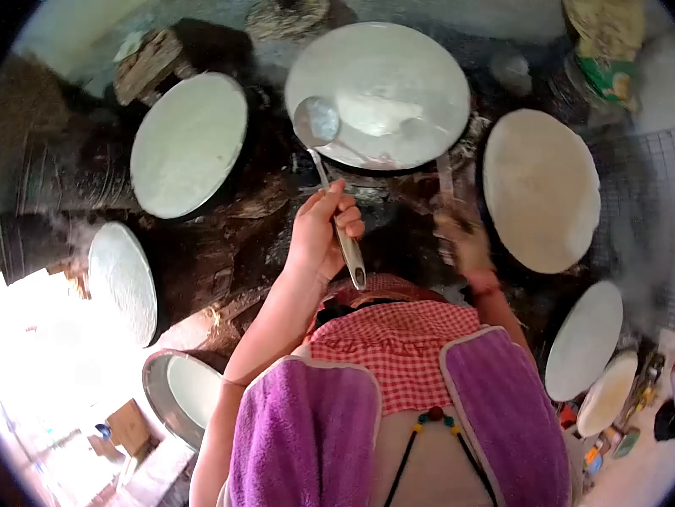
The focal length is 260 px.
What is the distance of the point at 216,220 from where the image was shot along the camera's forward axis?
95.9 cm

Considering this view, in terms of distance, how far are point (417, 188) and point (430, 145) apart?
0.503 metres

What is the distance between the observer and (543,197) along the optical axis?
1.372 feet

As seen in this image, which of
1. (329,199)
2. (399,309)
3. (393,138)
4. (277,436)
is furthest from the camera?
(393,138)

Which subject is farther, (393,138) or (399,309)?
(393,138)

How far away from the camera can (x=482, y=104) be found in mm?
1085

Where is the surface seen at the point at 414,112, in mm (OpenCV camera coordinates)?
(144, -271, 430)

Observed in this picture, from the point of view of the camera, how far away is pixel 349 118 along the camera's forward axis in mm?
445

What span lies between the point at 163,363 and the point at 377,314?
981 mm

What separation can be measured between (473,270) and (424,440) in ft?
0.994

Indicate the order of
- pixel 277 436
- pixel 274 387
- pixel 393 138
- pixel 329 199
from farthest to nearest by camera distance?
1. pixel 393 138
2. pixel 329 199
3. pixel 274 387
4. pixel 277 436

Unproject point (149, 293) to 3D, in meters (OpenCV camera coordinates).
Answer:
(-0.494, 0.104, 0.543)

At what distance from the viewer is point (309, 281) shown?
29.1 centimetres

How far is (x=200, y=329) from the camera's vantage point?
145.0 cm

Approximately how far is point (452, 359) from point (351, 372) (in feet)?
0.354

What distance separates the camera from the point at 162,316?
612 millimetres

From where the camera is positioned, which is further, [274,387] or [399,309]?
[399,309]

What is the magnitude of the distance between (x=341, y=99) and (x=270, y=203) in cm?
48.8

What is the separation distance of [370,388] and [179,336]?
179.4 centimetres

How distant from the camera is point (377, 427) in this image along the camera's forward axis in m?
0.176

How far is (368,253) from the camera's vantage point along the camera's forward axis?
4.036 ft

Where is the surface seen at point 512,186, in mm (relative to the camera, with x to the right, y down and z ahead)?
(357, -137, 431)
